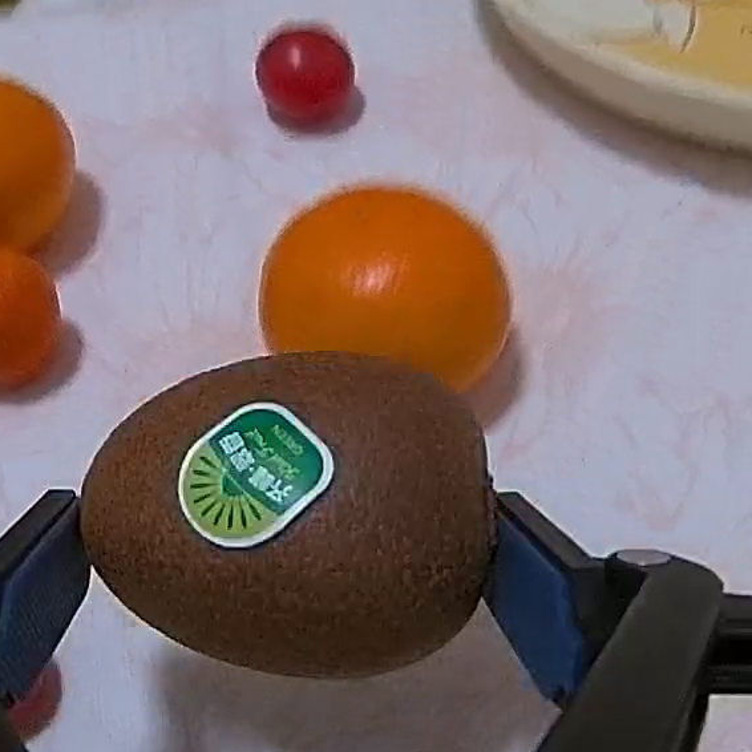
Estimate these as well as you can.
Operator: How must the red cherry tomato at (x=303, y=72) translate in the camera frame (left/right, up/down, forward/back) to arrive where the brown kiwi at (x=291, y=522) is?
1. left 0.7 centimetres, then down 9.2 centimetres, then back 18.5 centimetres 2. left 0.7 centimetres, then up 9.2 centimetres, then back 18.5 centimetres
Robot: 1
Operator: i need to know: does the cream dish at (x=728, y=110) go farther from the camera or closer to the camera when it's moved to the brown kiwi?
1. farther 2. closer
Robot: 2
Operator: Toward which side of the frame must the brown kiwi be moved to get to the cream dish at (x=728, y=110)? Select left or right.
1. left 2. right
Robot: 2
